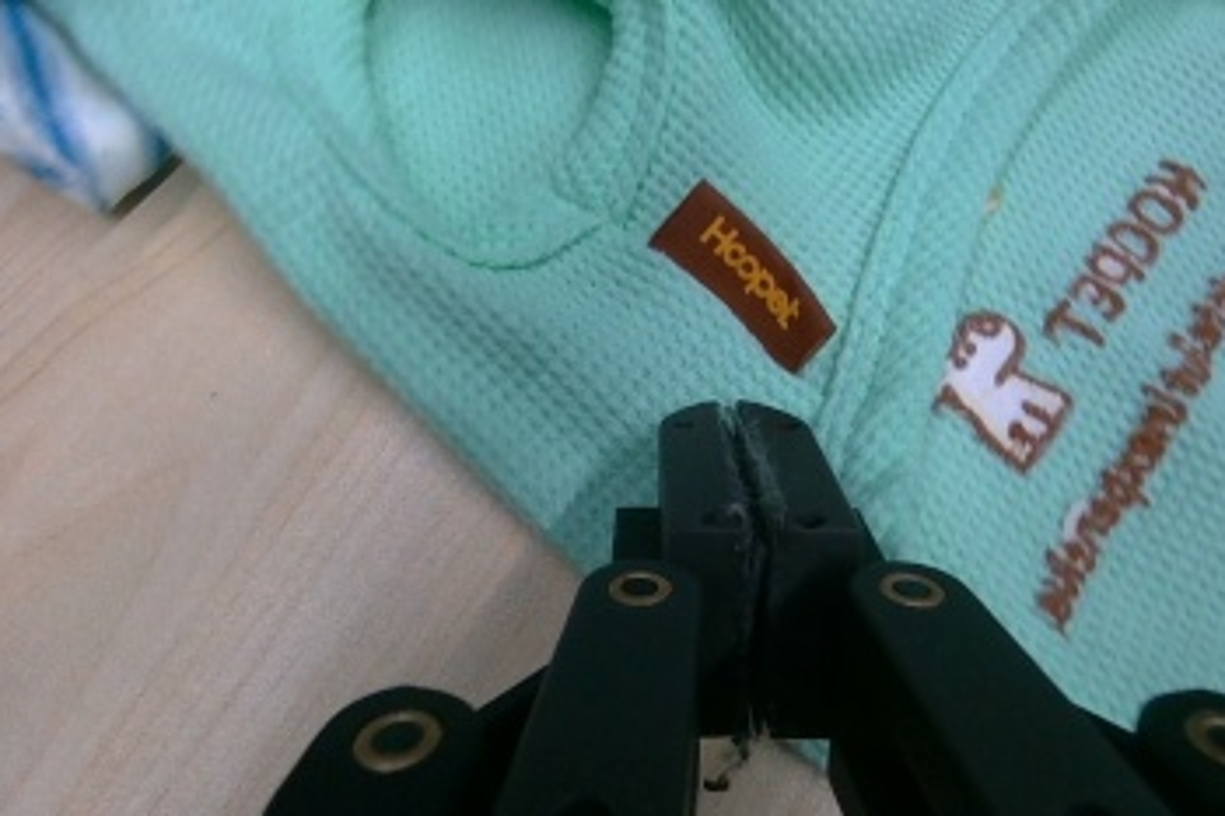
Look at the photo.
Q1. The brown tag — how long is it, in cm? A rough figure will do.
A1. 3

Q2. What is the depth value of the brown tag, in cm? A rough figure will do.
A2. 12

